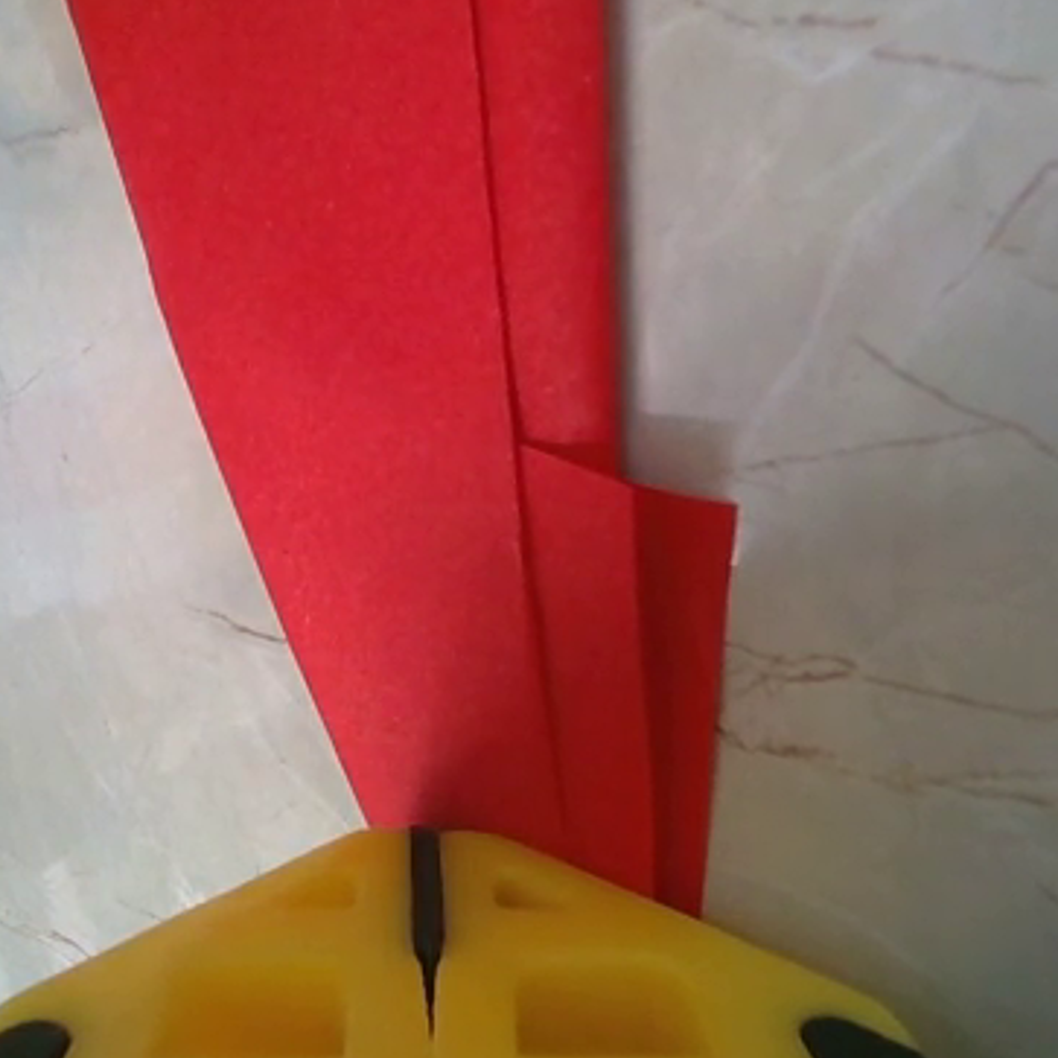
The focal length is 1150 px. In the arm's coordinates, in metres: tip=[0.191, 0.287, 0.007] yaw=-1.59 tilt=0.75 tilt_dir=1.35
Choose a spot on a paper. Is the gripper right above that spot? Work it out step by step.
Paper: pixel (371, 199)
Where the gripper would land: (455, 879)
Error right in the image ~ -0.004 m
Error up in the image ~ 0.055 m
Image right, in the arm's axes = (cos(yaw), sin(yaw)) = (cos(-1.59), sin(-1.59)) = (-0.019, -1.000)
Image up, in the arm's axes = (-sin(yaw), cos(yaw)) = (1.000, -0.019)
Move = error right * image right + error up * image up = -0.004 * (-0.019, -1.000) + 0.055 * (1.000, -0.019) = (0.055, 0.003) m
Target = tip + move = (0.191, 0.287) + (0.055, 0.003) = (0.246, 0.290) m
Distance to move = sqrt(0.055**2 + 0.003**2) = 0.055 m
Lined up (within 0.02 m)? 0.055 >= 0.02, so no
